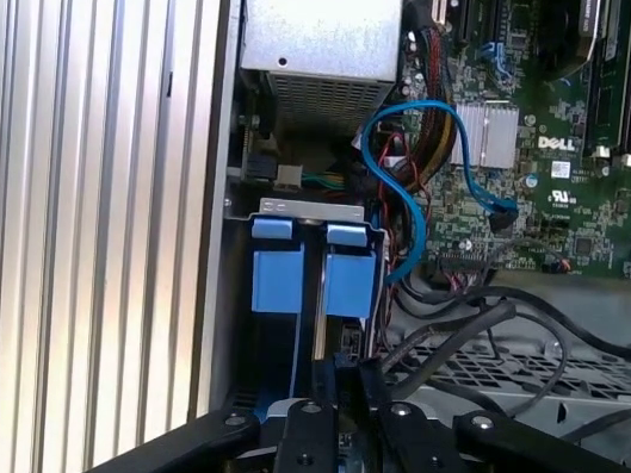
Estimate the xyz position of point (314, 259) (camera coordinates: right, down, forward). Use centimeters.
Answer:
(-0.1, 1.0, 21.1)

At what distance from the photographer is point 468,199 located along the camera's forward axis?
13.19 inches

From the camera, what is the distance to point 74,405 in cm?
34.7

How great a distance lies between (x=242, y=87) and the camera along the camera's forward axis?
0.200 m

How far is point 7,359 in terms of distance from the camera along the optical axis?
0.343 m

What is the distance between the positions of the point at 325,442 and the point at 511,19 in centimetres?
33.4

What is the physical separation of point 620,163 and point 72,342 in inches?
16.42

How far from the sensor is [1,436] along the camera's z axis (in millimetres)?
345

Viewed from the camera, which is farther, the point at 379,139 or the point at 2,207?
the point at 2,207

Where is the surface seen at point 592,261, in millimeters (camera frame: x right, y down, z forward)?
(200, 18, 343)

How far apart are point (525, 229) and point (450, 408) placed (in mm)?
148

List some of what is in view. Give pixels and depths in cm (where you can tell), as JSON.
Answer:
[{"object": "disk", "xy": [321, 331], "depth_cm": 20.7}, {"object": "blue wire", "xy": [372, 132]}]

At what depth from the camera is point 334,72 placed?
187 mm

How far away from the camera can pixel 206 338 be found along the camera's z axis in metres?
0.186

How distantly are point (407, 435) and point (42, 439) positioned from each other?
355 millimetres

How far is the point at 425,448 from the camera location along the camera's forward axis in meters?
0.088

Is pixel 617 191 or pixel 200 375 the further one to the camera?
pixel 617 191

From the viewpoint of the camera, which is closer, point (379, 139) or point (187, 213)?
point (379, 139)
